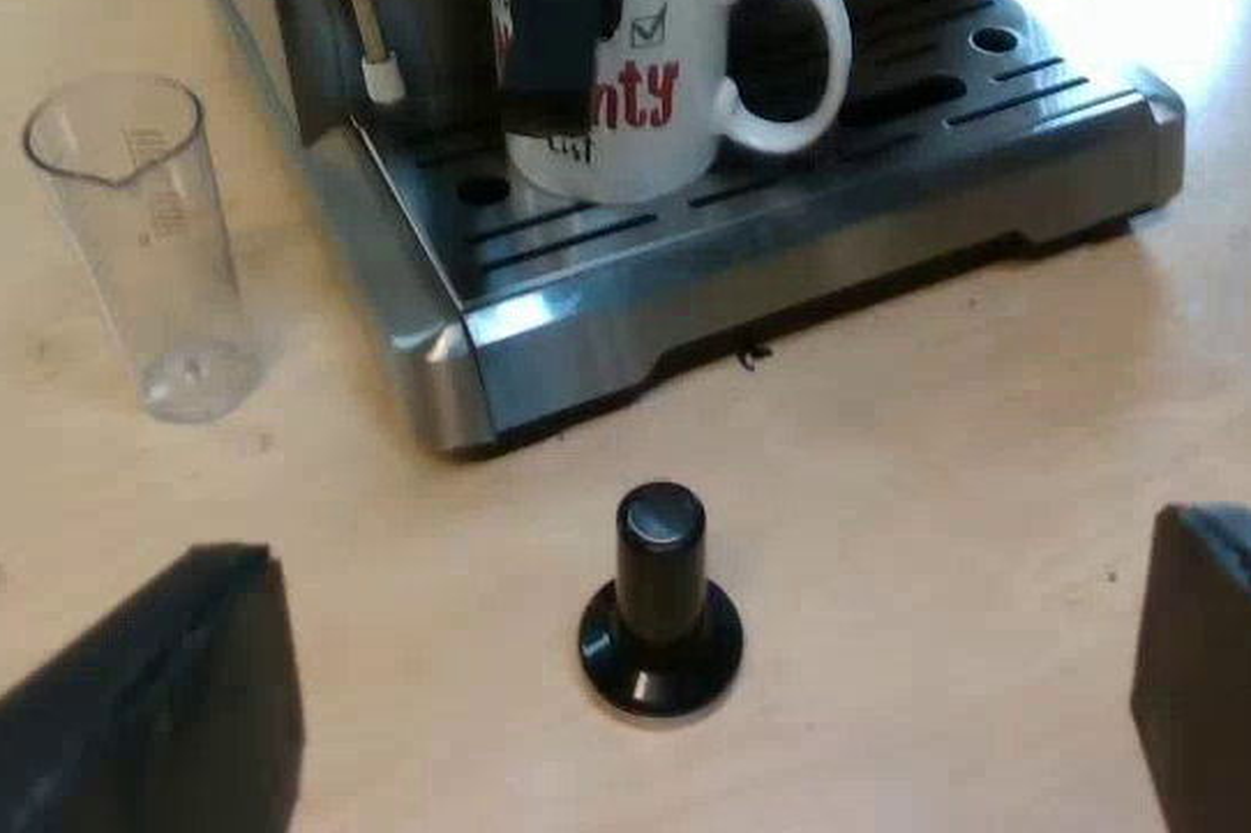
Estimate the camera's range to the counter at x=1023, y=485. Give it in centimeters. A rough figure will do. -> 48 centimeters
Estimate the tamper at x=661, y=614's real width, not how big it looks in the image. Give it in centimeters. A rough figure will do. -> 4 centimeters
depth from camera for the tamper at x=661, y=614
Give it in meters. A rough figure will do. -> 0.39 meters
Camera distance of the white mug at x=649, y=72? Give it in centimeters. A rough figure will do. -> 45 centimeters
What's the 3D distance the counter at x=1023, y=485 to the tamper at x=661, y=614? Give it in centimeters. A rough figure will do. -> 15 centimeters
